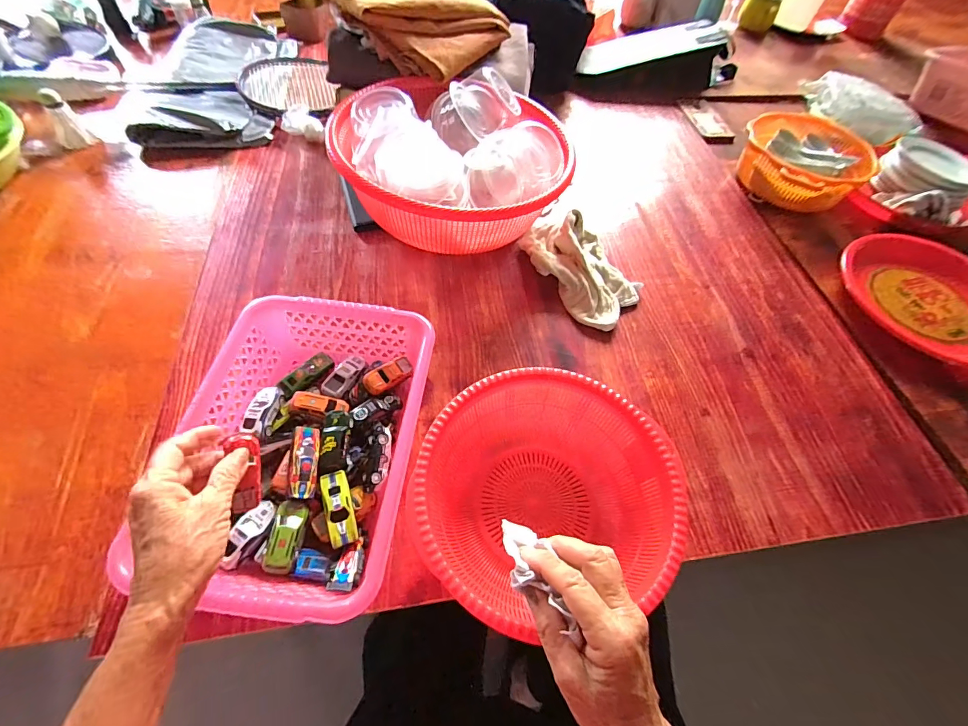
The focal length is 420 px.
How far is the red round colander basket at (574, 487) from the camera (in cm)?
41.0
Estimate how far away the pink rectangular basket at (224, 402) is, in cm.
42.8
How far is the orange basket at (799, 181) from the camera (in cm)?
76.0
